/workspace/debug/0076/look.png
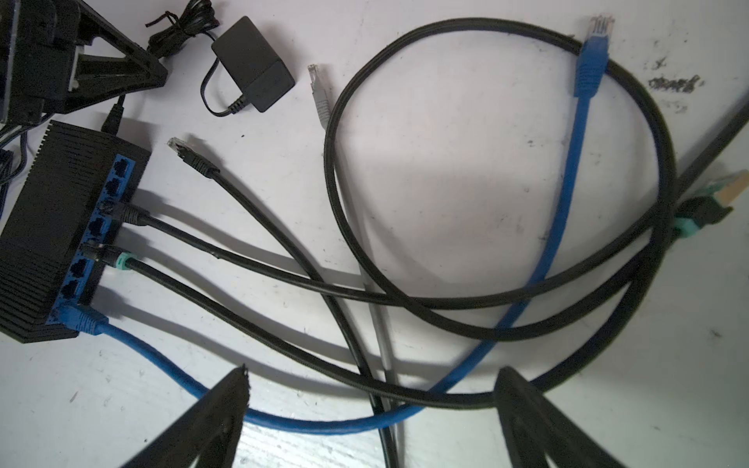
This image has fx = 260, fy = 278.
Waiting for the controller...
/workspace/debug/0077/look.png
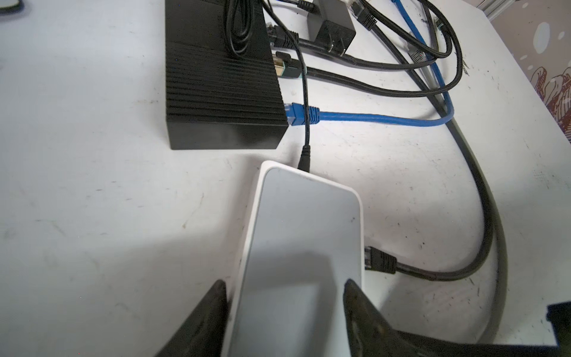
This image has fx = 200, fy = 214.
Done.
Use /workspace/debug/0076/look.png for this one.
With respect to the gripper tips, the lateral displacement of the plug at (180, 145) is 0.141 m left.
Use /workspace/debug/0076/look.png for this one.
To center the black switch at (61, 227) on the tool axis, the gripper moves 0.211 m left and 0.009 m up.
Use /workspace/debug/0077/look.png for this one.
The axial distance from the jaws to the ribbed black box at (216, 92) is 0.057 m.
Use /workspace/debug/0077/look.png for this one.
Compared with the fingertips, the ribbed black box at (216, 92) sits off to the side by 0.036 m left.
